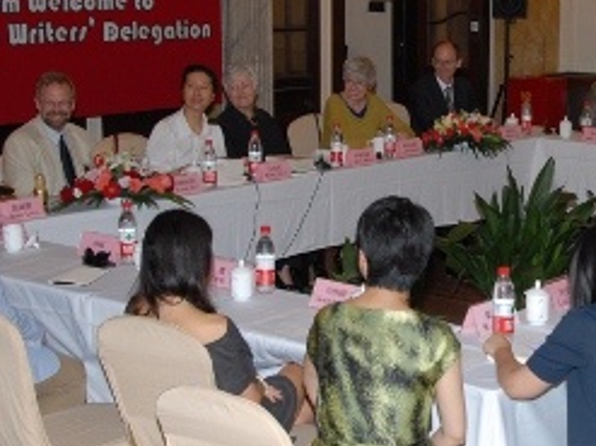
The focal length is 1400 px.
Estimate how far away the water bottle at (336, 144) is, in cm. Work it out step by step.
Opposite edges: (336, 125), (338, 168)
True size ~ 21.5 cm
Size in the image = sqrt((338 - 336)**2 + (168 - 125)**2) = 43 px
Depth = focal length * true size / size in the image = 1400 * 21.5 / 43 = 700.0 cm
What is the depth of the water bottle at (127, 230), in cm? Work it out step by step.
Opposite edges: (128, 198), (127, 262)
True size ~ 23.8 cm
Size in the image = sqrt((128 - 127)**2 + (262 - 198)**2) = 64 px
Depth = focal length * true size / size in the image = 1400 * 23.8 / 64 = 520.6 cm
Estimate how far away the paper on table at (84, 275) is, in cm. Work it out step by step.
Opposite edges: (58, 285), (109, 268)
True size ~ 18.2 cm
Size in the image = sqrt((109 - 58)**2 + (285 - 268)**2) = 54 px
Depth = focal length * true size / size in the image = 1400 * 18.2 / 54 = 471.9 cm
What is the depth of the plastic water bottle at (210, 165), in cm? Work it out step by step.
Opposite edges: (208, 138), (210, 186)
True size ~ 22.4 cm
Size in the image = sqrt((210 - 208)**2 + (186 - 138)**2) = 48 px
Depth = focal length * true size / size in the image = 1400 * 22.4 / 48 = 653.3 cm
